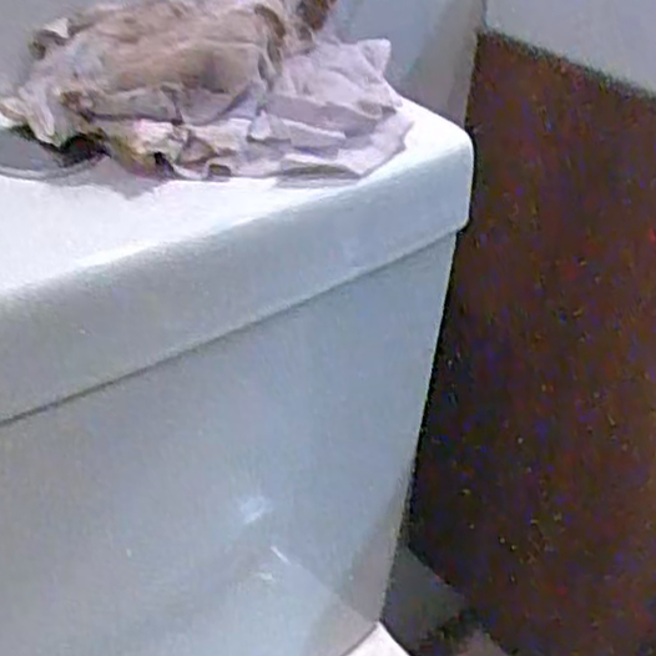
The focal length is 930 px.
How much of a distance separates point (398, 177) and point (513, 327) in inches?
6.31

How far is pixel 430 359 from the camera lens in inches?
21.47

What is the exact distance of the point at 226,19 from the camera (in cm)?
39.3

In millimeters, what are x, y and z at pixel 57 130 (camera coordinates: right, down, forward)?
(-107, -78, 377)

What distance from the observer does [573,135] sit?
1.680 feet

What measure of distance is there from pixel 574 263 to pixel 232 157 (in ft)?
0.77

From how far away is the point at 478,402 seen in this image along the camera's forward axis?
58.2cm

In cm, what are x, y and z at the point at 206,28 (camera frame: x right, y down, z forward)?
(-5.0, -12.3, 39.1)

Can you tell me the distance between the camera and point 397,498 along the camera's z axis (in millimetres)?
608

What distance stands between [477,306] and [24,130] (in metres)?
0.26

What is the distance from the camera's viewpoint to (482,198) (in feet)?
1.56

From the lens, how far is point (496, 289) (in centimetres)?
52.7

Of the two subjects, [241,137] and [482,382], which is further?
[482,382]

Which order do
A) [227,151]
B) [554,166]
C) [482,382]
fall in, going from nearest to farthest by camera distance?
[227,151] < [554,166] < [482,382]

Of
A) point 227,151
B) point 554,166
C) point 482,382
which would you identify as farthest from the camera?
point 482,382

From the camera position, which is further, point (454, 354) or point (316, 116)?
point (454, 354)

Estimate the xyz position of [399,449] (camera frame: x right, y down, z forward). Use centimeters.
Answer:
(4.5, 7.7, 58.0)

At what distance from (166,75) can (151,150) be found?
1.21 inches

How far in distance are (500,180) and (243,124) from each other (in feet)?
0.51

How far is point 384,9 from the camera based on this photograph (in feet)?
2.22

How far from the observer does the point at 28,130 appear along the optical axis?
39.4 cm

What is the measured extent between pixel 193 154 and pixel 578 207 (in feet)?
0.78

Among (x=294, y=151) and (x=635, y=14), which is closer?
(x=294, y=151)
